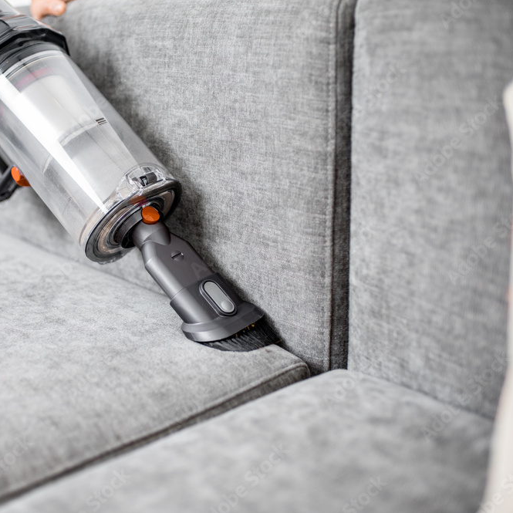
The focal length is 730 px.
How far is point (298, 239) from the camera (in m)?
0.63
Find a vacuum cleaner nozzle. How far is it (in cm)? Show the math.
Position in the image: (198, 290)
Endpoints: (135, 224), (254, 349)
Span in the image = sqrt((254 - 135)^2 + (349 - 224)^2) = 173 px
Real span ≈ 15.8 cm
Distance from the camera = focal length * real span / span in the image = 730 * 15.8 / 173 = 66.7 cm
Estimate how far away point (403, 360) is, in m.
0.58
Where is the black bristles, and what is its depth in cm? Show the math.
Position in the image: (248, 339)
Endpoints: (202, 344), (276, 332)
Span in the image = sqrt((276 - 202)^2 + (344 - 332)^2) = 75 px
Real span ≈ 6.7 cm
Distance from the camera = focal length * real span / span in the image = 730 * 6.7 / 75 = 65.2 cm
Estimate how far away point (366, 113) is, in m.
0.57
